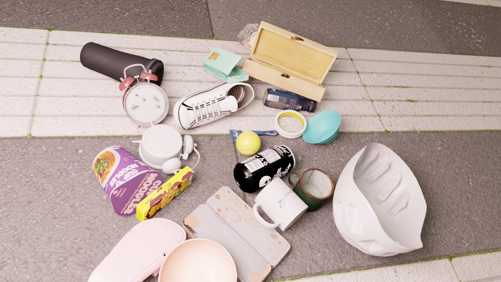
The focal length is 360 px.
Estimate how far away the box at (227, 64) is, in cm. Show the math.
Edges: (208, 55), (248, 78)
True size across the view ≈ 13.4 cm
Size in pixels = √((248 − 208)² + (78 − 55)²) = 46 px
Depth = focal length × true size / size in pixels = 360 × 13.4 / 46 = 104.9 cm
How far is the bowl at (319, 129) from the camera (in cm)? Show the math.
Edges: (304, 140), (339, 114)
True size across the view ≈ 12.6 cm
Size in pixels = √((339 − 304)² + (140 − 114)²) = 44 px
Depth = focal length × true size / size in pixels = 360 × 12.6 / 44 = 103.1 cm
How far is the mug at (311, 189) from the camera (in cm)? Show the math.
Edges: (292, 172), (318, 209)
True size across the view ≈ 11.2 cm
Size in pixels = √((318 − 292)² + (209 − 172)²) = 45 px
Depth = focal length × true size / size in pixels = 360 × 11.2 / 45 = 89.6 cm
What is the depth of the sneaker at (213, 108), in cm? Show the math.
Edges: (174, 118), (252, 88)
True size across the view ≈ 22.5 cm
Size in pixels = √((252 − 174)² + (118 − 88)²) = 84 px
Depth = focal length × true size / size in pixels = 360 × 22.5 / 84 = 96.4 cm
